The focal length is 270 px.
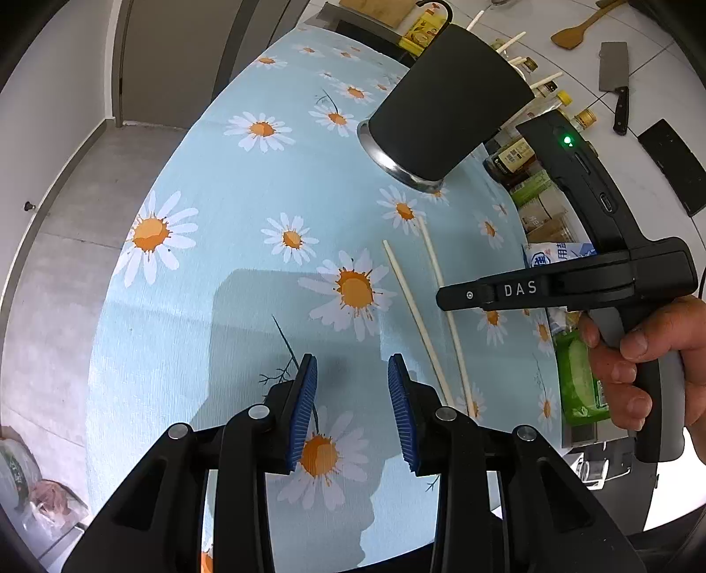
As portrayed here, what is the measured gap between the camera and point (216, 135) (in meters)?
0.168

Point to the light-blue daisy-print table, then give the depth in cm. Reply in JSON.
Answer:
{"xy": [229, 185], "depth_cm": 15.9}

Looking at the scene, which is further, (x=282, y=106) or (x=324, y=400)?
(x=282, y=106)

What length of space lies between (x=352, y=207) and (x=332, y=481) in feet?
0.619

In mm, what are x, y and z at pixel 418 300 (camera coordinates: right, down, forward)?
(48, 4, 202)

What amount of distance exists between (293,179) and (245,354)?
131mm

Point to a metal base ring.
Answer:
(398, 170)

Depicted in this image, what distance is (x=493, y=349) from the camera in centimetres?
22.9

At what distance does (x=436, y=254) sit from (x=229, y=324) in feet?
0.595

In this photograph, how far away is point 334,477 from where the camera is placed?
0.124 m

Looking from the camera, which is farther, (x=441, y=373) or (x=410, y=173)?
(x=410, y=173)

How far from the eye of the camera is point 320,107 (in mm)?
248

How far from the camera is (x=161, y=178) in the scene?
13.5cm

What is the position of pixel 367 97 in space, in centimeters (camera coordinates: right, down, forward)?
(1.8, -28.0, 31.4)

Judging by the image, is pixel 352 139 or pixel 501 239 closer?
pixel 352 139

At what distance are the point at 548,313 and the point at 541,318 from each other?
0.104ft

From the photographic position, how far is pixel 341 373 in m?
0.151

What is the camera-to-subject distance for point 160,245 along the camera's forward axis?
4.86 inches

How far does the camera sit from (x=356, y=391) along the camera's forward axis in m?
0.151
